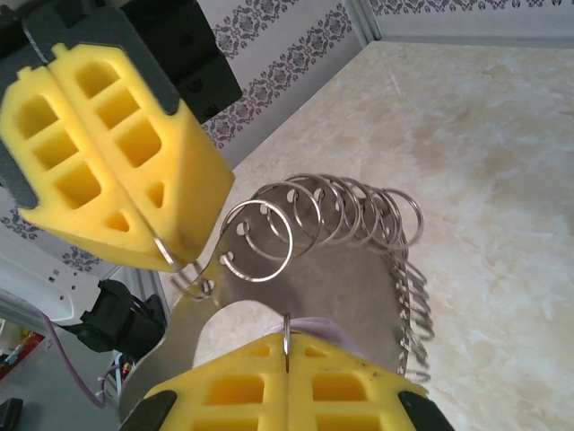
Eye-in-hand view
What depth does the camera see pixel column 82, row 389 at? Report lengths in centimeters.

50.7

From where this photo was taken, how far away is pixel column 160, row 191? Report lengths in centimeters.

8.9

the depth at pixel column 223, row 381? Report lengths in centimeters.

7.1

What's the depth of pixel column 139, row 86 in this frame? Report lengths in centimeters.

9.2

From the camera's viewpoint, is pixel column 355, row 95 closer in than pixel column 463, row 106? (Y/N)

N.

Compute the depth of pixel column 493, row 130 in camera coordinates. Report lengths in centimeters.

47.1

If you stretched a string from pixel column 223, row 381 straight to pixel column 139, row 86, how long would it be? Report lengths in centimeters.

7.6

